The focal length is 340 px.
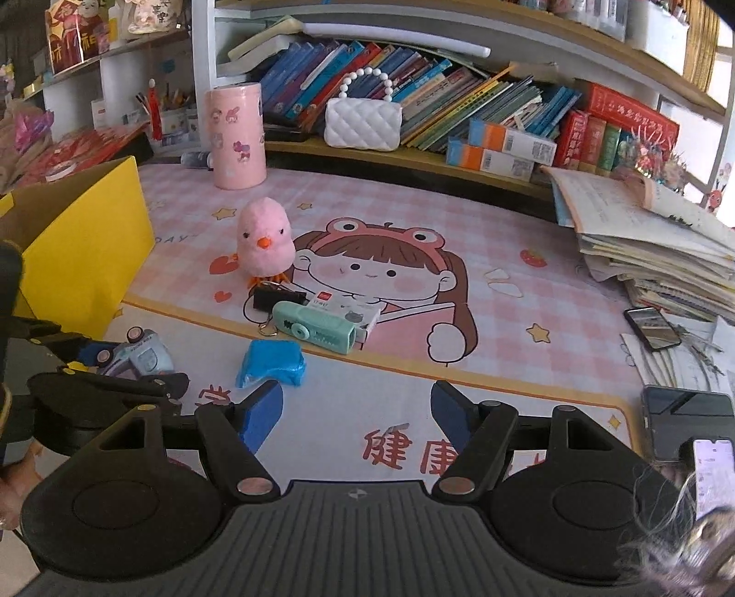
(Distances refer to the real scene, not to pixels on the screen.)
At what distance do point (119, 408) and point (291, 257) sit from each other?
207mm

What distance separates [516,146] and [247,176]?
0.424m

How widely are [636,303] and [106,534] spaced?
0.487 meters

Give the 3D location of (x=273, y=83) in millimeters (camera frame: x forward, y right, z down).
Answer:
(548, -156, -425)

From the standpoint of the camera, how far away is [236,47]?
0.531m

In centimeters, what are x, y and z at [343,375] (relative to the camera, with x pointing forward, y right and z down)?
(24.9, -0.8, 5.2)

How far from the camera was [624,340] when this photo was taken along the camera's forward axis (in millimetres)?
283

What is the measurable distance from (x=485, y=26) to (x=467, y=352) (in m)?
0.550

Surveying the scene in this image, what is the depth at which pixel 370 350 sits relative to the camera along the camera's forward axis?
0.268 m

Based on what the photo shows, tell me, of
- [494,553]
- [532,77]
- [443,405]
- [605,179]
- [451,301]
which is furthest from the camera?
[532,77]

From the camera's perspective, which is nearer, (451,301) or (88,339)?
(88,339)

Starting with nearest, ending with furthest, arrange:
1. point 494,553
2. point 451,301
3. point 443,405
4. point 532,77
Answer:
point 494,553 < point 443,405 < point 451,301 < point 532,77

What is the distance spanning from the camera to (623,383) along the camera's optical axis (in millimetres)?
242

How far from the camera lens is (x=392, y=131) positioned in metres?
0.507

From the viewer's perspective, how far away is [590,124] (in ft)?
1.487

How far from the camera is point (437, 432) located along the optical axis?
0.706ft

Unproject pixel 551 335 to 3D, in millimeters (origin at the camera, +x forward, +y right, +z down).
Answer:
(287, 186, 29)

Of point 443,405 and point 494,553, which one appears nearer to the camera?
point 494,553

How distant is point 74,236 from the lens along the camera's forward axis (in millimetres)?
208

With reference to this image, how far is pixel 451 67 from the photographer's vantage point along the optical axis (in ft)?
1.533

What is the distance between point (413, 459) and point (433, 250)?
0.247 m

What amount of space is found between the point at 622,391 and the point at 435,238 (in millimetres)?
274
